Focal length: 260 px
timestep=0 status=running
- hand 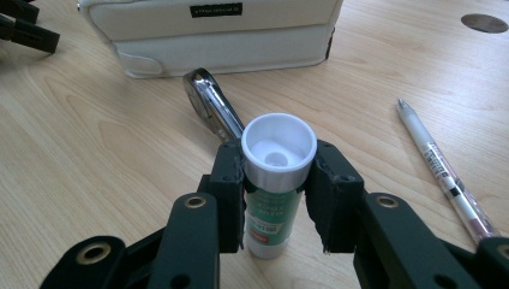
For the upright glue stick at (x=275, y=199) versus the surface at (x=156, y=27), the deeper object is the surface at (x=156, y=27).
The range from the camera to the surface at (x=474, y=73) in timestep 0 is 25.8 centimetres.
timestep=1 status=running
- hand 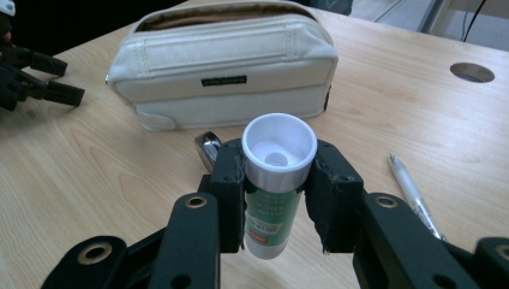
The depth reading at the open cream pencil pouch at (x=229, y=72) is 22.0 centimetres.
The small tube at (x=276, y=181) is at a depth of 8.6 centimetres.
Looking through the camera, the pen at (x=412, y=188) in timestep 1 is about 21.9 centimetres away.
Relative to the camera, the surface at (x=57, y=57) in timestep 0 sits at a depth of 29.7 centimetres.
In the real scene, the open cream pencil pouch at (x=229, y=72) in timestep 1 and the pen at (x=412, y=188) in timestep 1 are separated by 18.2 centimetres, point to point.
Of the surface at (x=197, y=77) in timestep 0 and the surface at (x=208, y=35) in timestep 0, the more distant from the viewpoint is the surface at (x=208, y=35) in timestep 0.
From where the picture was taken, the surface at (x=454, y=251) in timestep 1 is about 6.2 centimetres away.
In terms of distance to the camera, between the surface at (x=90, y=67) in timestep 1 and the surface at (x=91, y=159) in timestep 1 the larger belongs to the surface at (x=90, y=67) in timestep 1.
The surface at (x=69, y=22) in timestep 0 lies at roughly 35.0 centimetres from the camera.
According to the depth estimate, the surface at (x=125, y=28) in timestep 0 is 20.8 centimetres from the camera.
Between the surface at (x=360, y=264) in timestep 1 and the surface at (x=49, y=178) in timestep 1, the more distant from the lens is the surface at (x=49, y=178) in timestep 1.
